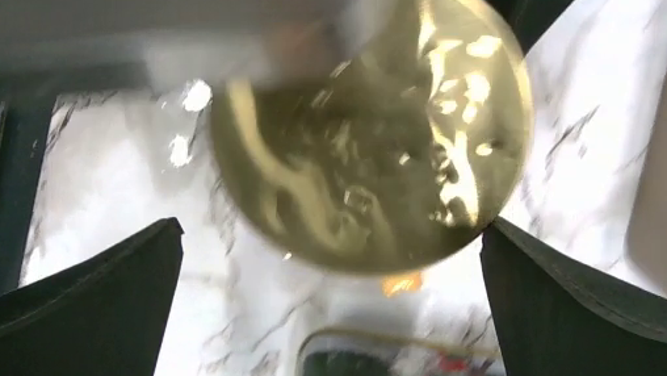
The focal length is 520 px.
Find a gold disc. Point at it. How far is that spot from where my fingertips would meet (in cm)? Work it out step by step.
Where the fingertips would meet: pixel (327, 230), depth ≈ 14.9 cm
Gold disc: pixel (373, 168), depth ≈ 13.3 cm
Forward = object depth - fingertip depth = 13.3 - 14.9 = -1.6 cm
Right of the fingertips ≈ 1.2 cm
Down from the fingertips ≈ -1.8 cm
Total distance = sqrt(forward^2 + right^2 + down^2) = sqrt((-1.6)^2 + 1.2^2 + (-1.8)^2) = 2.7 cm
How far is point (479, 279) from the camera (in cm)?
21.6
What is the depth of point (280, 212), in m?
0.135
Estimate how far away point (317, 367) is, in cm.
20.1
